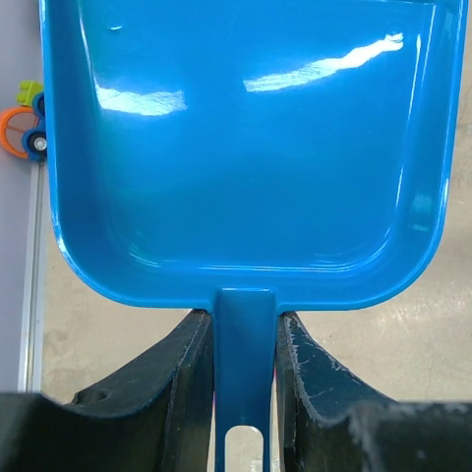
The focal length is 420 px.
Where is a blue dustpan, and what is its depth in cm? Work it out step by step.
Pixel: (252, 118)
Edges: (56, 235), (440, 235)
Span in pixels = 440 - 56 = 384 px
Physical span ≈ 11.0 cm
Depth = focal length * physical span / span in pixels = 420 * 11.0 / 384 = 12.0 cm
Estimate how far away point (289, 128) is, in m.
0.131
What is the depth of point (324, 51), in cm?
12.6
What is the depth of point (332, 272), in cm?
14.0
